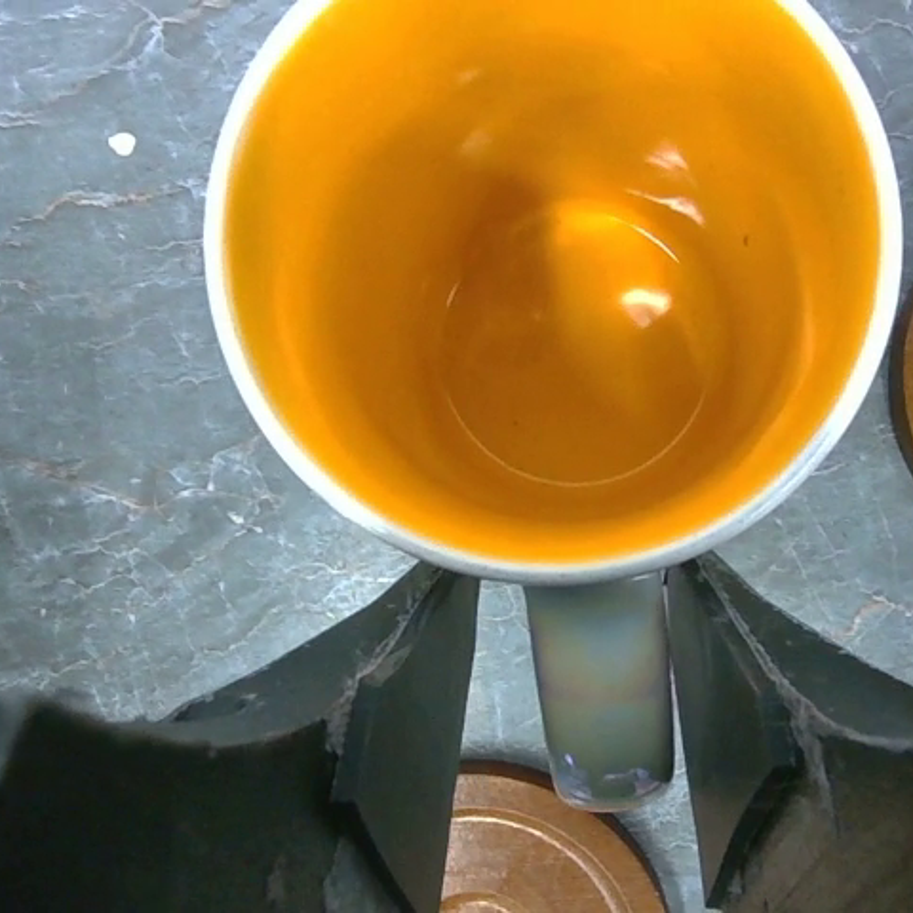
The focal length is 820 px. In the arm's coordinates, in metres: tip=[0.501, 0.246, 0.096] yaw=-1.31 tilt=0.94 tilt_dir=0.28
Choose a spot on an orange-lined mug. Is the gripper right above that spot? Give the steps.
Orange-lined mug: pixel (552, 246)
Where the gripper would land: (571, 551)
Offset right in the picture: about -0.003 m
Offset up in the picture: about 0.055 m
Picture right, in the arm's axes = (cos(yaw), sin(yaw)) = (cos(-1.31), sin(-1.31)) = (0.258, -0.966)
Picture up, in the arm's axes = (-sin(yaw), cos(yaw)) = (0.966, 0.258)
Move = offset right * picture right + offset up * picture up = -0.003 * (0.258, -0.966) + 0.055 * (0.966, 0.258) = (0.052, 0.017) m
New position = tip + move = (0.501, 0.246) + (0.052, 0.017) = (0.553, 0.263) m
Length of the move = sqrt(0.052^2 + 0.017^2) = 0.055 m
Lined up (within 0.02 m)? 0.055 >= 0.02, so no
